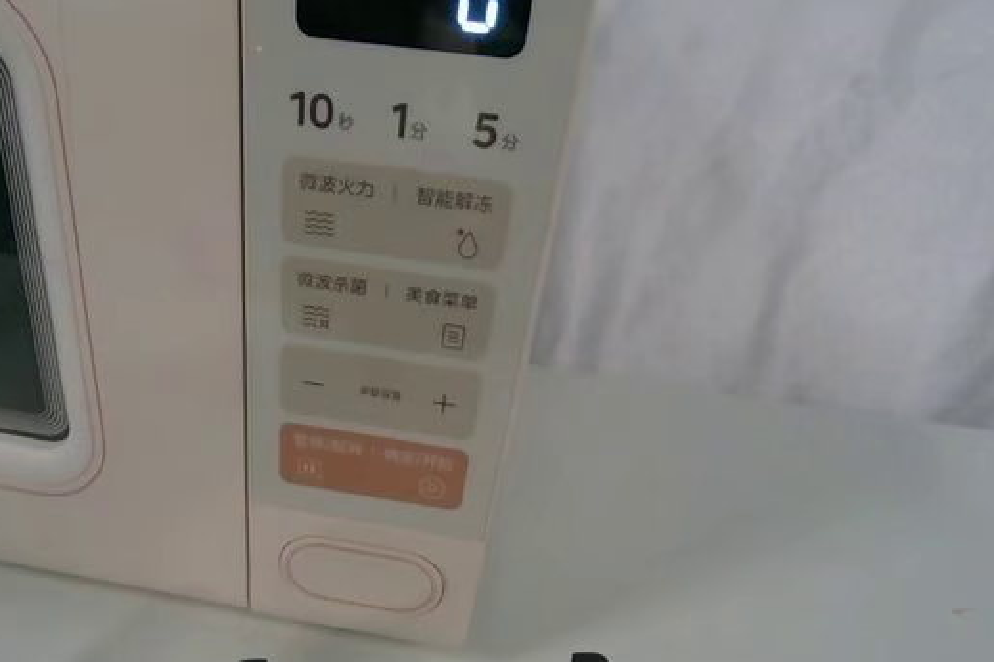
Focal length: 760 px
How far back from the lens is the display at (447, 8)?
around 6.6 in
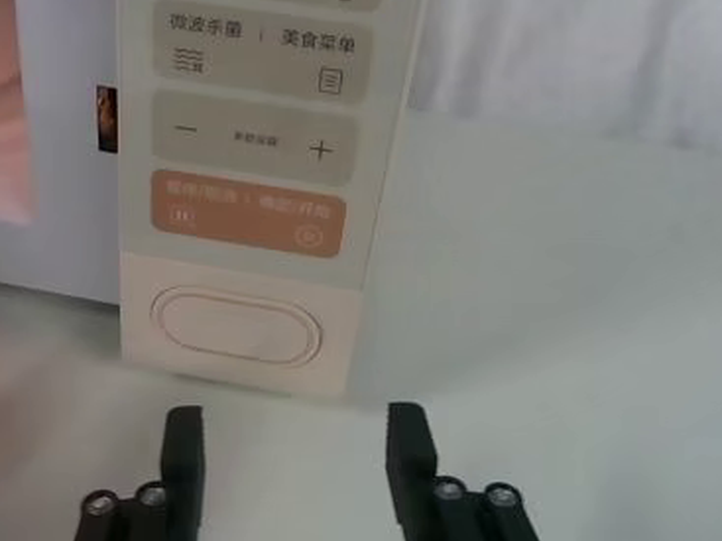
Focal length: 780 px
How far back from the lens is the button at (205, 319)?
around 10.3 in
